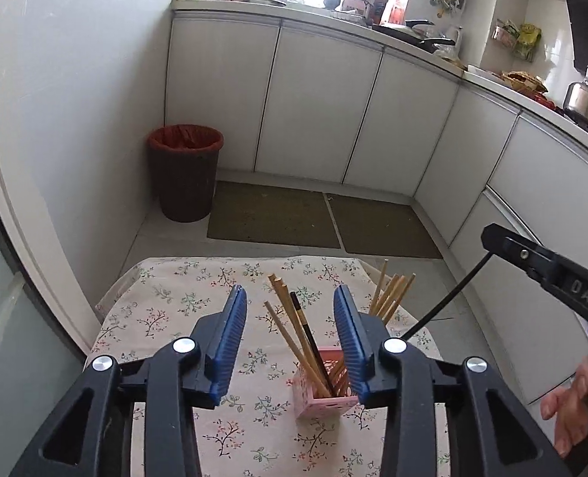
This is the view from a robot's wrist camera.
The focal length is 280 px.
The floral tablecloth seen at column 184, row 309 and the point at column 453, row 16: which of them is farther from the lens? The point at column 453, row 16.
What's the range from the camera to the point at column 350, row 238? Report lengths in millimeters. 1106 mm.
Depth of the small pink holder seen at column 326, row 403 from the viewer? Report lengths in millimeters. 278 mm.
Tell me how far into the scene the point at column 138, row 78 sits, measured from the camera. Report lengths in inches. 24.5 in.
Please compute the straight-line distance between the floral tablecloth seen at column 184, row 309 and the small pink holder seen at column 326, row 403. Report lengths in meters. 0.276 m.
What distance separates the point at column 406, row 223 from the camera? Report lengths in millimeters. 1275 mm.
